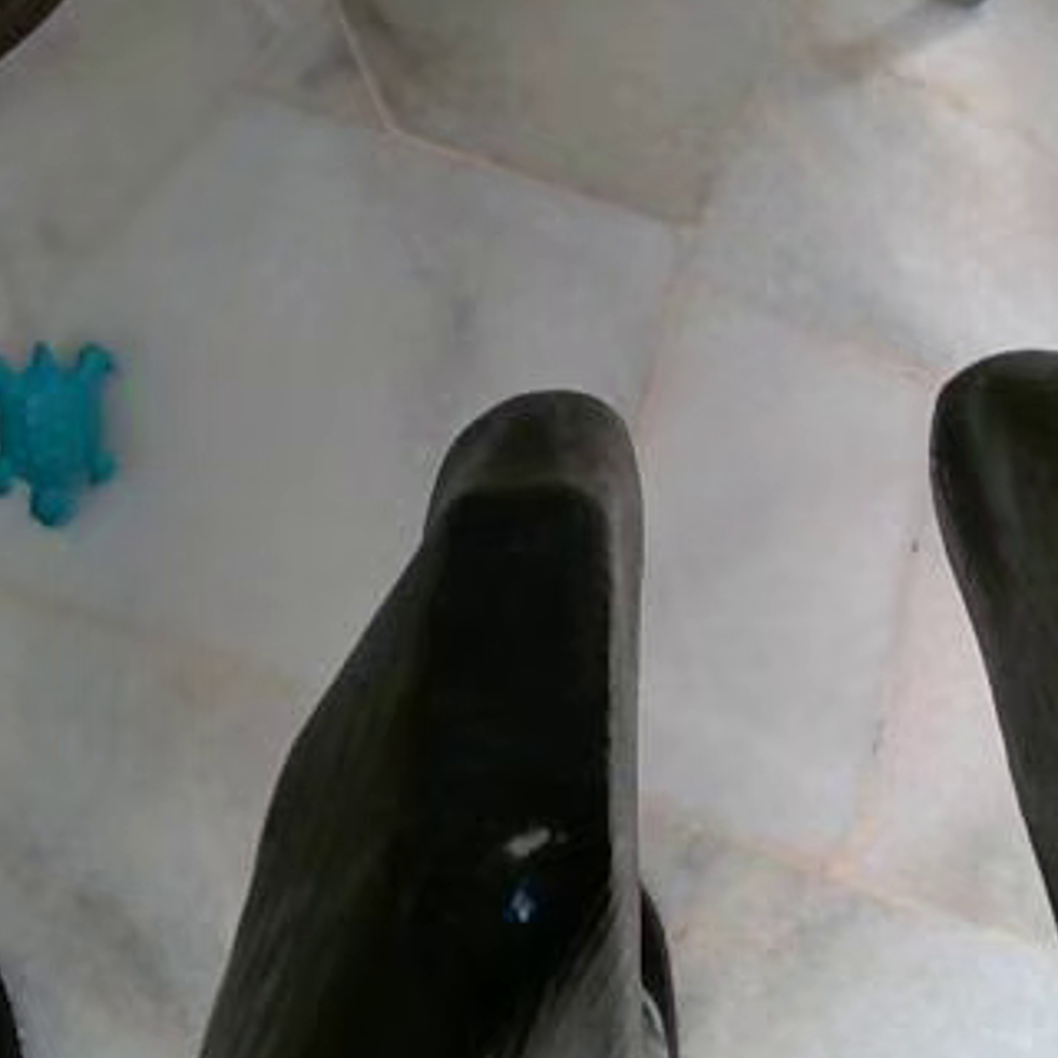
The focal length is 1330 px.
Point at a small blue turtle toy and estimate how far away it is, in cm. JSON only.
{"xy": [44, 421], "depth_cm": 66.5}
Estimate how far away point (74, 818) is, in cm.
64.5
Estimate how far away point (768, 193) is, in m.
0.70
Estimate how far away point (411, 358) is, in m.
0.69
